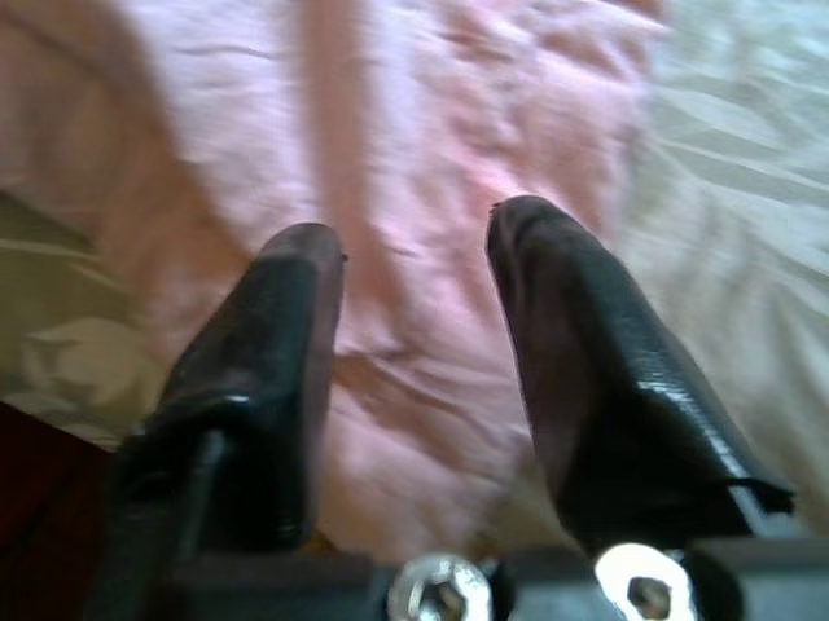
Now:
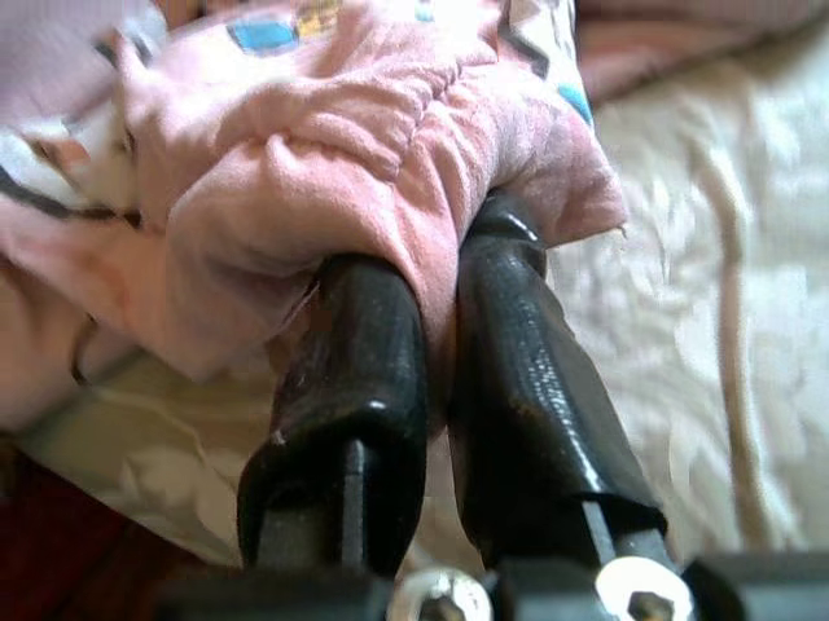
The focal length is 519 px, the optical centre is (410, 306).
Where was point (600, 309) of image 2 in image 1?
[744, 74]
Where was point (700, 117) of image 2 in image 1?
out of view
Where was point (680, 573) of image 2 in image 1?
on the gripper
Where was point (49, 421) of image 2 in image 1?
out of view
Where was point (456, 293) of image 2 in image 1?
moved
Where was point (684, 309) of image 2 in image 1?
out of view
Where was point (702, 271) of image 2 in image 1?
out of view
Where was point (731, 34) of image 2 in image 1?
out of view
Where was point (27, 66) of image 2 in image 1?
out of view
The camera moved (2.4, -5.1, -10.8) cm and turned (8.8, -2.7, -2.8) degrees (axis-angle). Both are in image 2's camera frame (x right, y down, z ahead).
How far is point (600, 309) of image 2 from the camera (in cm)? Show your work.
Same point in image 1: (744, 74)
Lens distortion: small
Without the rotation = (744, 74) rotated by (-8.8, 2.7, 2.8) degrees = (770, 175)
Shift in x = 770 - 600 = 170 px
Pixels from centre = 770 - 410 = 360 px
Depth = (focal length × move right - pixels from centre × move ahead) / shift = (519 × 2.4 - 360 × (-10.8)) / 170 = (1245.6 - (-3888)) / 170 = 5133.6 / 170 = 30.2 cm
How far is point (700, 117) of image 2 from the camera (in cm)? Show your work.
Same point in image 1: out of view, so can't triangulate
Depth ≈ 36.6 cm
